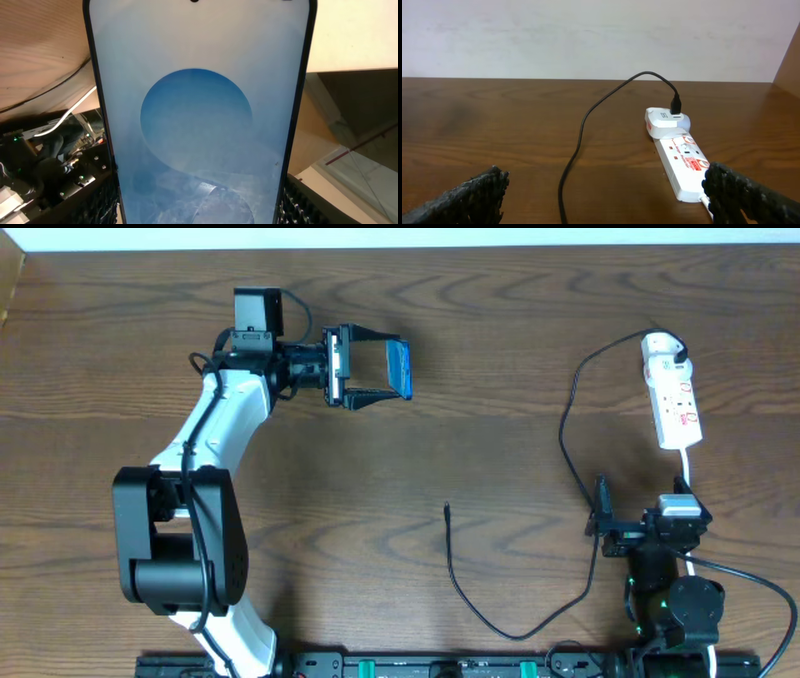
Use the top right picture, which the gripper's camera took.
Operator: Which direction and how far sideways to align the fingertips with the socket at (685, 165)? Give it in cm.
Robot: About 12.4 centimetres to the right, I think.
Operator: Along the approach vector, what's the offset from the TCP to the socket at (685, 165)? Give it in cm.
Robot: 16.2 centimetres.
